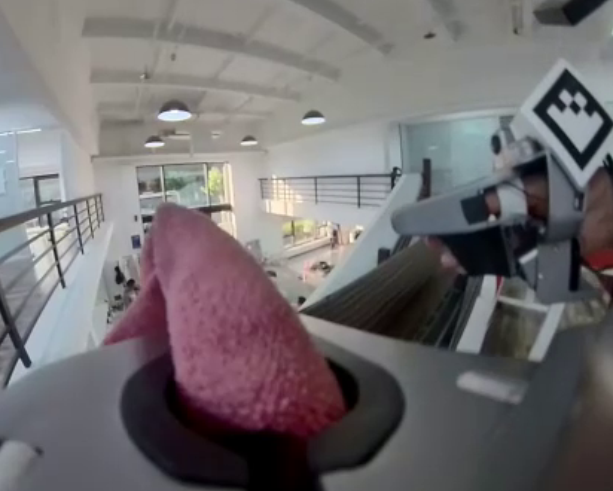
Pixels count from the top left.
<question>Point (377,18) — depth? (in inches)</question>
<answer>105.6 in</answer>
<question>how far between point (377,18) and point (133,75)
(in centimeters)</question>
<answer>474.1 cm</answer>
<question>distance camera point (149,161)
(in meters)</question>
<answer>5.393 m</answer>
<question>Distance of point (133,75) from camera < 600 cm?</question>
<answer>Yep</answer>
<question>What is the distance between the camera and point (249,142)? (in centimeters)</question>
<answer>616.4 cm</answer>
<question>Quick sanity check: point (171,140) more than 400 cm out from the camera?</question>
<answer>Yep</answer>
